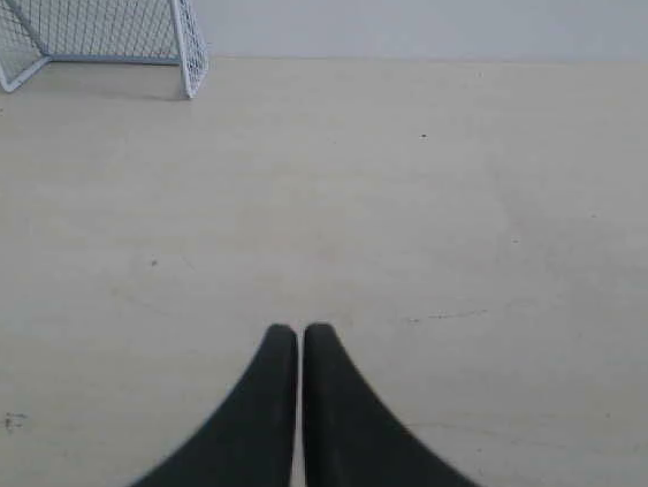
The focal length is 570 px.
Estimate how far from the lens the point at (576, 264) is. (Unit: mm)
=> The point at (576, 264) is at a depth of 394 mm.
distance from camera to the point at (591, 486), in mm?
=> From the lens, the point at (591, 486) is about 276 mm away.
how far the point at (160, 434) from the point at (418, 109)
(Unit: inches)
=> The vector from the point at (160, 434) to the point at (418, 109) has a length of 15.9 in.
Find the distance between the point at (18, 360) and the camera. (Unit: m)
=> The range from the camera to the point at (18, 360) is 0.327 m.
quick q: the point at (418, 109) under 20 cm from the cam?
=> no
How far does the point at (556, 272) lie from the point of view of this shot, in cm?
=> The range from the camera to the point at (556, 272) is 38.8 cm.
